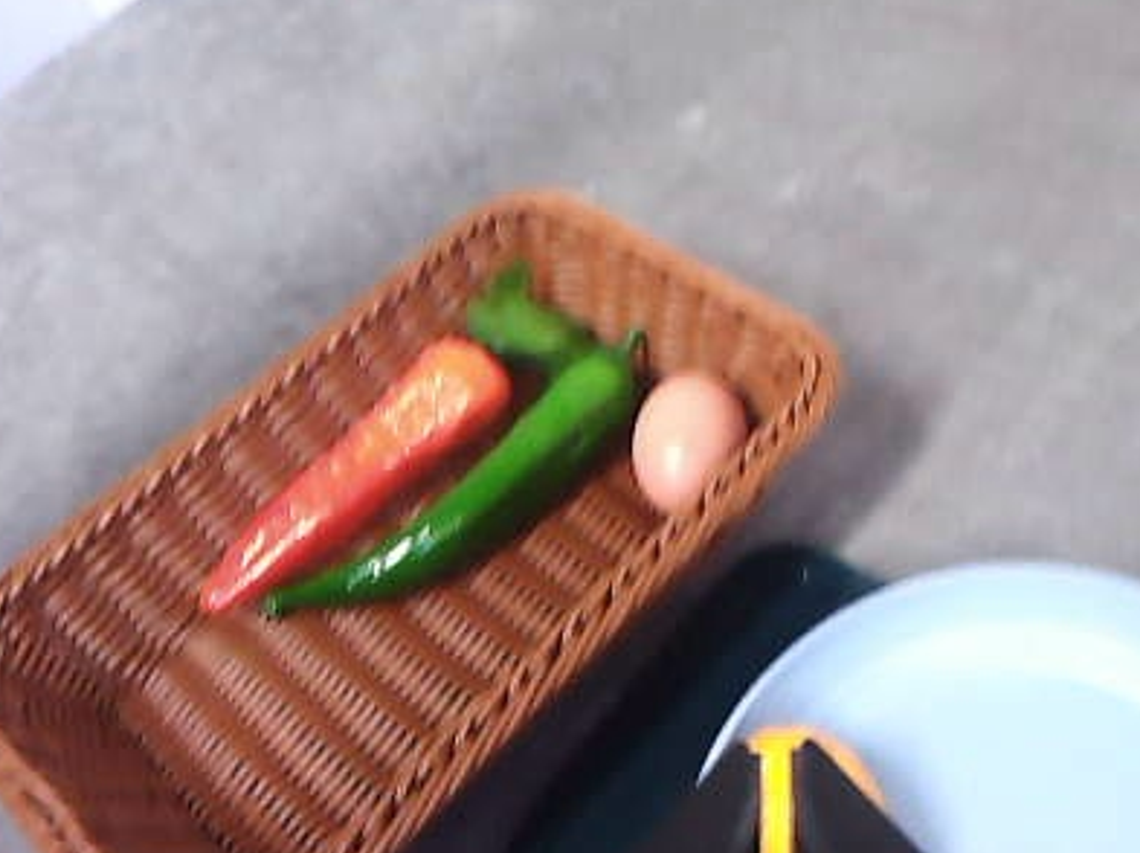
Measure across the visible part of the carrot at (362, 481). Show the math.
Real size ≈ 13.5 cm
Edge pixels: (231, 611), (491, 355)
Size in pixels = √((491 − 231)² + (611 − 355)²) = 365 px
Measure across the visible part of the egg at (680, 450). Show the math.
Real size ≈ 5.1 cm
Edge pixels: (653, 505), (715, 380)
Size in pixels = √((715 − 653)² + (505 − 380)²) = 140 px
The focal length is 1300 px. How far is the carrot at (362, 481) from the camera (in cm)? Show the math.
Depth = focal length × real size ÷ size in pixels = 1300 × 13.5 ÷ 365 = 48.1 cm
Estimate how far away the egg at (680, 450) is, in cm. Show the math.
Depth = focal length × real size ÷ size in pixels = 1300 × 5.1 ÷ 140 = 47.4 cm
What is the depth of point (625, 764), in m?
0.44
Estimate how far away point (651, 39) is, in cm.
73.1
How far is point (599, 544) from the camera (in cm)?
49.3
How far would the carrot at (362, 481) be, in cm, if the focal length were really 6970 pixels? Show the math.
Depth = focal length × real size ÷ size in pixels = 6970 × 13.5 ÷ 365 = 257.8 cm
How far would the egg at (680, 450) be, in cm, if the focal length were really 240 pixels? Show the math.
Depth = focal length × real size ÷ size in pixels = 240 × 5.1 ÷ 140 = 8.7 cm
